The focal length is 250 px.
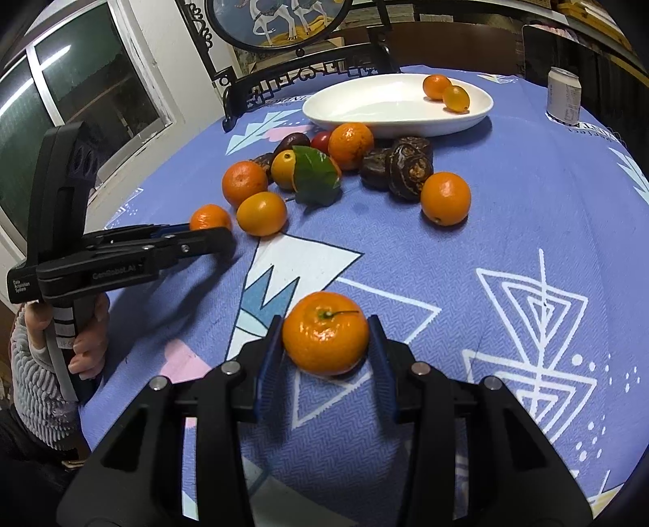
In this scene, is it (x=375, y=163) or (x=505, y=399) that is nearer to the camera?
(x=505, y=399)

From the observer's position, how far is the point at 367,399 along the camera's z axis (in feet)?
0.342

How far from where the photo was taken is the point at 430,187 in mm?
148

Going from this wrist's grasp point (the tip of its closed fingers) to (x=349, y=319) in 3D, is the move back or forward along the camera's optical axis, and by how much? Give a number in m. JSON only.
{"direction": "back", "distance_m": 0.021}

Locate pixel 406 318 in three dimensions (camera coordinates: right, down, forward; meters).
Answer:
(0.044, 0.033, 0.127)

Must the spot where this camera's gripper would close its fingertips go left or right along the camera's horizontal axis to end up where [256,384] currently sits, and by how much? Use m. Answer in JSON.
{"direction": "left", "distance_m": 0.023}

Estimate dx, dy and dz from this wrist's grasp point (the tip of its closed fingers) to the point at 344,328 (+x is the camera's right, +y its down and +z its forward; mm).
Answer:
(8, -5, -24)

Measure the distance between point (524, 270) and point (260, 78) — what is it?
0.571 metres

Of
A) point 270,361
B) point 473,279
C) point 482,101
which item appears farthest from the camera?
point 482,101

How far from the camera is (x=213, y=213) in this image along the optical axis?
175mm

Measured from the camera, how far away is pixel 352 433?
0.308 feet

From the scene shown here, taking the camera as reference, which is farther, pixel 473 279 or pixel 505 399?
pixel 473 279

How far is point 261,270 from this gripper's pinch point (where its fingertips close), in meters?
0.071

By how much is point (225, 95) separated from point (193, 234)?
1.489 ft

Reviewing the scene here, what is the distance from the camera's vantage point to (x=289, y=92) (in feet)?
1.536

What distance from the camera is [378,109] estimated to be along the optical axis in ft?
0.991

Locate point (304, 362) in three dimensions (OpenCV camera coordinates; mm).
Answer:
(-9, 47, 105)

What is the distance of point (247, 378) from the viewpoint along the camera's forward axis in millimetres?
72

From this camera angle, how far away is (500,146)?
0.653 ft

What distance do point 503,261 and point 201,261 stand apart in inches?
9.12

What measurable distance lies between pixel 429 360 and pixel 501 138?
0.261 metres

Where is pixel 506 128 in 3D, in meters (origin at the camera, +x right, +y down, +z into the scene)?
(0.230, -0.163, 0.221)

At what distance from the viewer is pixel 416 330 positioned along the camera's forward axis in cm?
12.1

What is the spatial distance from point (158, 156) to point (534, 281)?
1.501 meters

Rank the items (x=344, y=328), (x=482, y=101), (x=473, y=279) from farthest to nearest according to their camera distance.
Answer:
(x=482, y=101), (x=473, y=279), (x=344, y=328)

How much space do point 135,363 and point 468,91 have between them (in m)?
0.501
